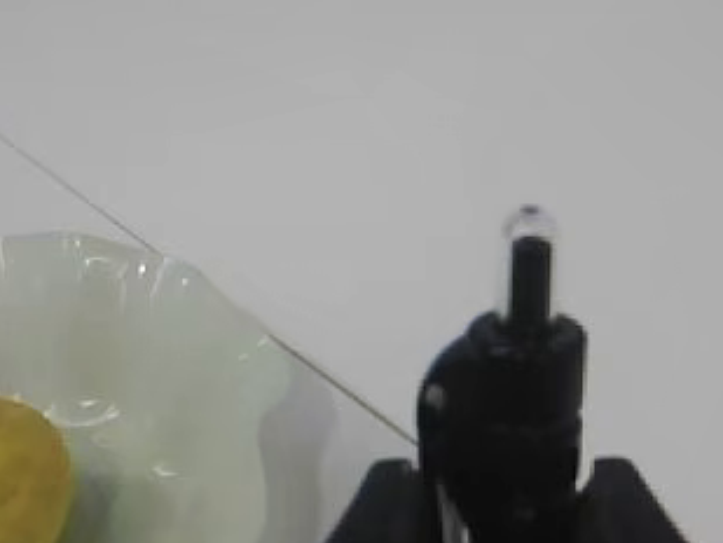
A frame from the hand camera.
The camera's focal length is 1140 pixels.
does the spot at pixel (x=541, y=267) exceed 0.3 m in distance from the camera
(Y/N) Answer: N
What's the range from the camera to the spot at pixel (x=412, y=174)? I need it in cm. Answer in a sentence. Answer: The range from the camera to the spot at pixel (x=412, y=174) is 59.7 cm.
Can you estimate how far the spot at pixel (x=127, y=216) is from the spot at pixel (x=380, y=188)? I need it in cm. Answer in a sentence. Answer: In the real scene, the spot at pixel (x=380, y=188) and the spot at pixel (x=127, y=216) are separated by 12.5 cm, point to point.
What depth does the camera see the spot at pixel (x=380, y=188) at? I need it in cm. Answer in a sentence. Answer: From the viewpoint of this photo, the spot at pixel (x=380, y=188) is 58.7 cm away.
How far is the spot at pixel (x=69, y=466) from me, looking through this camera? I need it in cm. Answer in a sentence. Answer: The z-distance from the camera to the spot at pixel (x=69, y=466) is 40.1 cm.
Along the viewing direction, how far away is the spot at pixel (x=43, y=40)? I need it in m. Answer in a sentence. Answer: The range from the camera to the spot at pixel (x=43, y=40) is 0.757 m.
